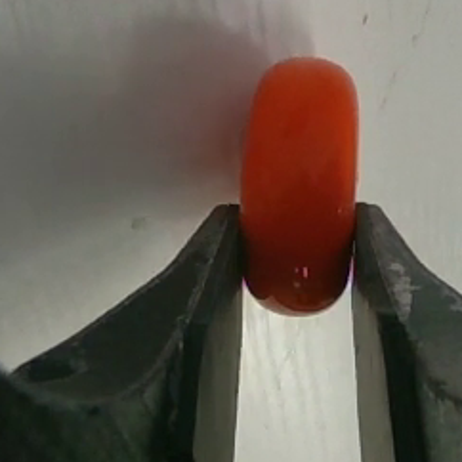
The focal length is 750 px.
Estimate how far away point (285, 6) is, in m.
0.16
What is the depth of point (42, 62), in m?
0.12
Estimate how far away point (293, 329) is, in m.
0.19
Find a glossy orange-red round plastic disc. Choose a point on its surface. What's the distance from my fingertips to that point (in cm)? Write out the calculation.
Where the fingertips would meet: at (295, 221), depth ~ 14.9 cm
Glossy orange-red round plastic disc: at (302, 140), depth ~ 12.3 cm
Forward = object depth - fingertip depth = 12.3 - 14.9 = -2.6 cm
Right of the fingertips ~ 0.2 cm
Down from the fingertips ~ -1.7 cm
Distance = sqrt(forward**2 + right**2 + down**2) = sqrt((-2.6)**2 + 0.2**2 + (-1.7)**2) = 3.1 cm
